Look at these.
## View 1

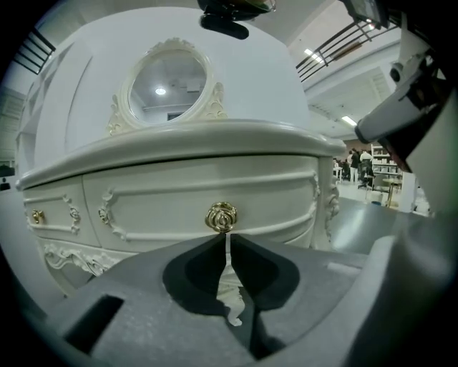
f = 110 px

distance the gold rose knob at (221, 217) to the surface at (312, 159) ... 15.4 cm
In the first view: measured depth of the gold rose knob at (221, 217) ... 11.3 cm
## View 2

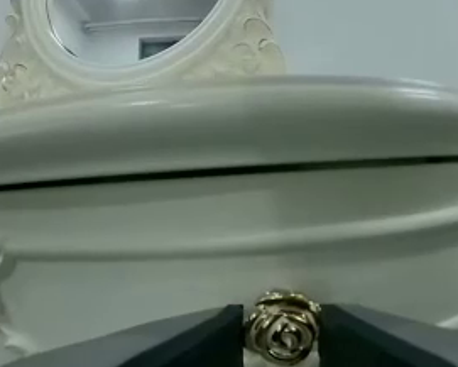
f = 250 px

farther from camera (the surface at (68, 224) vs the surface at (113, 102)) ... The surface at (68, 224)
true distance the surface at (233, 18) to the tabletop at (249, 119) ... 50.7 cm
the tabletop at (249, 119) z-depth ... 9.0 cm
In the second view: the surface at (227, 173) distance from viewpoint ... 10.5 cm
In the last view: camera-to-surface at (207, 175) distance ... 10.6 cm
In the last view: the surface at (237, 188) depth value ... 10.6 cm
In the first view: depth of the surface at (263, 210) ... 12.6 cm
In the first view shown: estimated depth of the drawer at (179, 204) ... 11.6 cm
